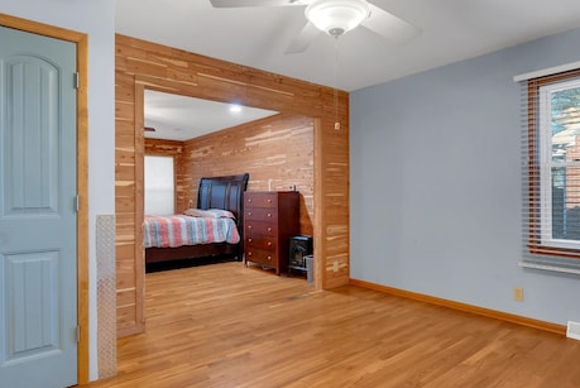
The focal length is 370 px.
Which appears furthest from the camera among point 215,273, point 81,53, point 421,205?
point 215,273

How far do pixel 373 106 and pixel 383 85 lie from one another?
27 cm

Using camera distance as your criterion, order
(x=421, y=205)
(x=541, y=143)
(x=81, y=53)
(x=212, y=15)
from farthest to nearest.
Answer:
(x=421, y=205) → (x=541, y=143) → (x=212, y=15) → (x=81, y=53)

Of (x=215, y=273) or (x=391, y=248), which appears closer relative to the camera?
(x=391, y=248)

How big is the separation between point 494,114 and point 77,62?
3447 millimetres

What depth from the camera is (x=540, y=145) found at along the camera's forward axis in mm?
3280

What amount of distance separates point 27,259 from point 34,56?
115cm

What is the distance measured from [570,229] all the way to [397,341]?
170 centimetres

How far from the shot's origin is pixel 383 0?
8.35ft

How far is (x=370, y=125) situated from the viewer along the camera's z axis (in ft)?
14.9

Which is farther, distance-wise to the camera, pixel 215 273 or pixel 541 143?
pixel 215 273

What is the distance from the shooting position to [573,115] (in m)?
3.14

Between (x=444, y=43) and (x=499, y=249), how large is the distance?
1.91m

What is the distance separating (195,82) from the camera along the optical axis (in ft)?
10.9

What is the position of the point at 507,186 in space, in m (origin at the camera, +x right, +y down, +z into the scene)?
(1.93, -0.07, 3.45)

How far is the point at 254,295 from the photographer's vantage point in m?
4.15

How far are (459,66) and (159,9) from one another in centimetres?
285

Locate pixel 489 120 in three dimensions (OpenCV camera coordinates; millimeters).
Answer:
(1836, -680, 3551)

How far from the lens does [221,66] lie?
11.5ft

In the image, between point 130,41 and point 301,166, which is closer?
point 130,41

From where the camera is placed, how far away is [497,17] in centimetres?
281

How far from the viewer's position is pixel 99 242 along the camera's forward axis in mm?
2190

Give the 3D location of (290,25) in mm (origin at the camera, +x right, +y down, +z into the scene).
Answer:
(-9, -1289, 2816)
